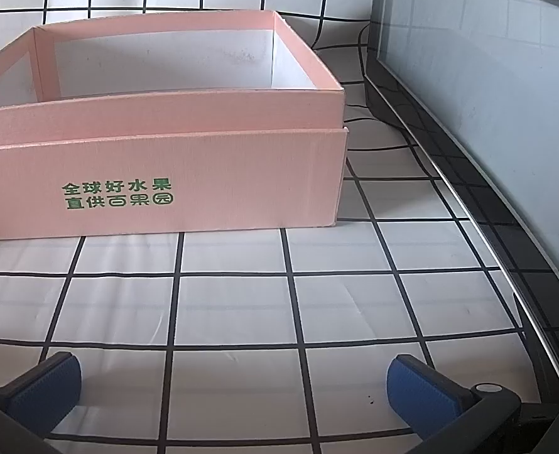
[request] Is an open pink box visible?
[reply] yes
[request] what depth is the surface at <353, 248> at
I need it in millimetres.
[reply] 213
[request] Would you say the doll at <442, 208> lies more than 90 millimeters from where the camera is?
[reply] not in frame
